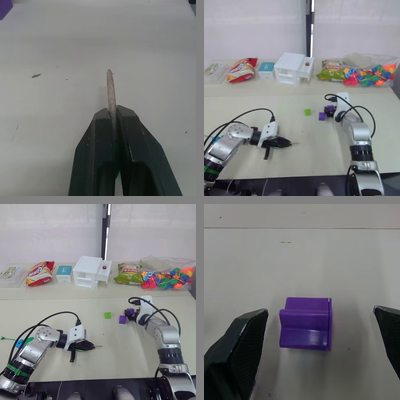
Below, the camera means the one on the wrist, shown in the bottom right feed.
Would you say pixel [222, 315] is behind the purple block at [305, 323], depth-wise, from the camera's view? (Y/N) Y.
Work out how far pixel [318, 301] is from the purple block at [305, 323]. 1.7cm.
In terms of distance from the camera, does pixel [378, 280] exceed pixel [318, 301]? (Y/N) Y.
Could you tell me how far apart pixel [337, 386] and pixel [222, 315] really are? 9.7cm.
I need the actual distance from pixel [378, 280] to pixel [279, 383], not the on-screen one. 10.6cm.
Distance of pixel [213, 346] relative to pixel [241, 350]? 1.0cm.
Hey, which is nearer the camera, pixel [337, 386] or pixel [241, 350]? Pixel [241, 350].
